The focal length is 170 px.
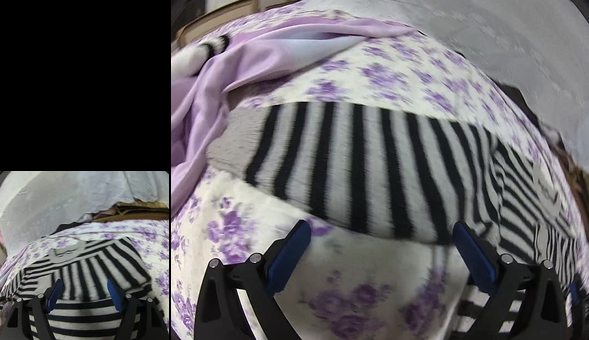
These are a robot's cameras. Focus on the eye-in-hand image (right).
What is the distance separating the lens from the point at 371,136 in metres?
0.146

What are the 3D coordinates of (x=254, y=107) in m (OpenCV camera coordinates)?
(-0.132, -0.067, 0.138)

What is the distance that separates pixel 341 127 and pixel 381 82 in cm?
11.3

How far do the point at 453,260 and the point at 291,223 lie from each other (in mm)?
132

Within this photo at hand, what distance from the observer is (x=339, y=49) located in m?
0.227

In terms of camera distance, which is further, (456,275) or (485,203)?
(485,203)

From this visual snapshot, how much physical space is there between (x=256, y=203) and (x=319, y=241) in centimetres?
5.7

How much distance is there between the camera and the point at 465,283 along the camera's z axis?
0.377 ft

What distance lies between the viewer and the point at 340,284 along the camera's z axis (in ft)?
0.285

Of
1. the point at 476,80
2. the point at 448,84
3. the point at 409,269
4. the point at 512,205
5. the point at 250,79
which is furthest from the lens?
the point at 476,80

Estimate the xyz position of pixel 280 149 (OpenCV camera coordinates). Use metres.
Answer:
(-0.080, -0.017, 0.121)

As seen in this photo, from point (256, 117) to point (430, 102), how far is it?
0.700ft

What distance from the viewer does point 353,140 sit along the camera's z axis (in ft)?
0.456

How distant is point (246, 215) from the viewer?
3.74 inches

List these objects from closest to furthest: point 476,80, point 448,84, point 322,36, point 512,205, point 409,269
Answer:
point 409,269
point 512,205
point 322,36
point 448,84
point 476,80

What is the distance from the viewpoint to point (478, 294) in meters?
0.104

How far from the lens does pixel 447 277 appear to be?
115mm

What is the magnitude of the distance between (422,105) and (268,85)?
20.1 centimetres

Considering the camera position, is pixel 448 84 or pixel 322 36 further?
pixel 448 84

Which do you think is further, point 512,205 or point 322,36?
point 322,36

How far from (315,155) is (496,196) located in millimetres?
190

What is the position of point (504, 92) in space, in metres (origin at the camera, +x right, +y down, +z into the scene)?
(0.428, -0.272, 0.432)

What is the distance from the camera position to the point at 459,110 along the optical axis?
0.755 feet
